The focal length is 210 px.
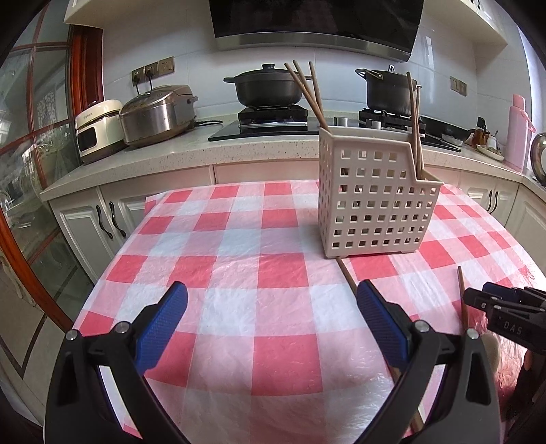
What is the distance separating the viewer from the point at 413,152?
222 mm

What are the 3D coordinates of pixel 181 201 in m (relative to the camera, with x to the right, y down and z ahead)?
(-0.194, -0.050, 0.422)

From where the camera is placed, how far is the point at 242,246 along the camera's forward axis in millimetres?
285

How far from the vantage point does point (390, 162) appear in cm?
17.9

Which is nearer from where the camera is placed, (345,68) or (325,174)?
(325,174)

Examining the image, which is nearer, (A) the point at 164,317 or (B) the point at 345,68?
(A) the point at 164,317

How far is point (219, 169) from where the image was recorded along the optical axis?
46.0cm

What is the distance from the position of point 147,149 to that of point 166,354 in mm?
595

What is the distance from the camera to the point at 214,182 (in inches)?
18.92

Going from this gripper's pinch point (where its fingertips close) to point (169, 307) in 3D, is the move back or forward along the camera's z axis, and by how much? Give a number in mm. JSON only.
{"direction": "back", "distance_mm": 42}

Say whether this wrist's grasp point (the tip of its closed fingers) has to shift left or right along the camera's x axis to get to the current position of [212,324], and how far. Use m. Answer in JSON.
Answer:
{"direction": "left", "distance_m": 0.059}

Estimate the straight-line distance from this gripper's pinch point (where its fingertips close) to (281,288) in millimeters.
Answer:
98

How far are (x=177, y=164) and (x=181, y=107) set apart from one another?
1.242 ft

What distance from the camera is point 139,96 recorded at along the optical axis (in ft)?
1.749

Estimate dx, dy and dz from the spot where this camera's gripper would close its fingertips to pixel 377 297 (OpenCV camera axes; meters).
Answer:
(0.051, 0.000, -0.042)

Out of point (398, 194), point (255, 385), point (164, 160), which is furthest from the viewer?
point (164, 160)

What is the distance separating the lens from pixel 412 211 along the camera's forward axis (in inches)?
8.20

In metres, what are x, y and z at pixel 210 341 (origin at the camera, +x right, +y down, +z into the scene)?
(-0.057, 0.108, 0.168)

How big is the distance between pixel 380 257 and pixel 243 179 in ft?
1.119

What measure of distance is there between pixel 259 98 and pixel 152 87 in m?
0.684

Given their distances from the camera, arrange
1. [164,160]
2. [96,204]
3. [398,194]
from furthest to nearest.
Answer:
[96,204], [164,160], [398,194]

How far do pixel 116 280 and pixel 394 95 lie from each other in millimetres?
883

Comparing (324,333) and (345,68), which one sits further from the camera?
(345,68)

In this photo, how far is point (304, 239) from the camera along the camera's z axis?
291mm

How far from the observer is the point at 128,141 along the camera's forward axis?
0.580 metres

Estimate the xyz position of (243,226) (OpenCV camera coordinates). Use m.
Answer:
(-0.045, 0.002, 0.328)

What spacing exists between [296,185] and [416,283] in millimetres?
313
